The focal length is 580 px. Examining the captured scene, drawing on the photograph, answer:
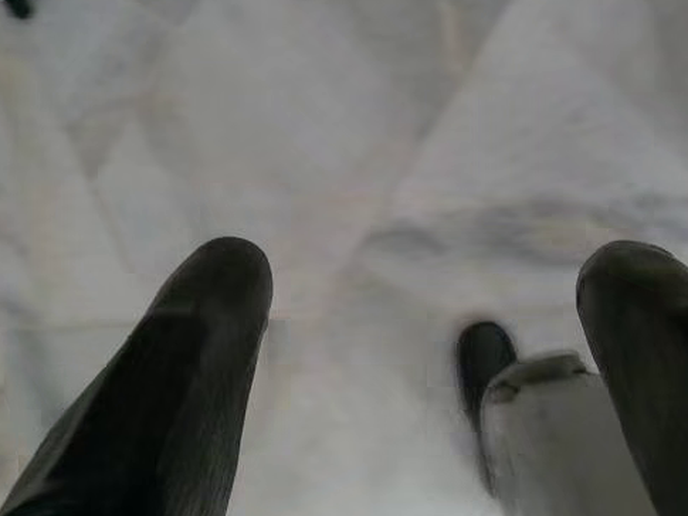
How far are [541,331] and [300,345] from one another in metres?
0.269

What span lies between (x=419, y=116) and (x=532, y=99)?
0.126 metres

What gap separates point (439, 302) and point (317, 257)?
147mm

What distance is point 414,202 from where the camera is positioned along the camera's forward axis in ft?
2.104

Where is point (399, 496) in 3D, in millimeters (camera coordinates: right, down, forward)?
(62, 267, 644)

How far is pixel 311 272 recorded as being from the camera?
66.3cm

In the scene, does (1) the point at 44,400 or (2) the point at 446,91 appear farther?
(1) the point at 44,400

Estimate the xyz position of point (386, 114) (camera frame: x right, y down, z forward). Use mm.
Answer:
(49, -162, 648)

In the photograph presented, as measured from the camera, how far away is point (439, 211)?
2.087 ft

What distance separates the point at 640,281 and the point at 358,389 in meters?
0.589

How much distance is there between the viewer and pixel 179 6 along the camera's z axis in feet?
2.417

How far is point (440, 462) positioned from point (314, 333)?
0.200 m

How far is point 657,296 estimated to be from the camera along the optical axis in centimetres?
7.5

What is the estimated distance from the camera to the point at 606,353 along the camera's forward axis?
0.092 metres

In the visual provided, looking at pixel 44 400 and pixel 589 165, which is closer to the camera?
pixel 589 165

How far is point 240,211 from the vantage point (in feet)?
2.235

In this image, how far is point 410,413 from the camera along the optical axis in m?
0.641

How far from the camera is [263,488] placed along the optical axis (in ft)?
2.204

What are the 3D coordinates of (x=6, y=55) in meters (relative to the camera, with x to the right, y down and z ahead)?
(-0.468, -0.282, 0.830)

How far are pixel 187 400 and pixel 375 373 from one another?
59.9 cm
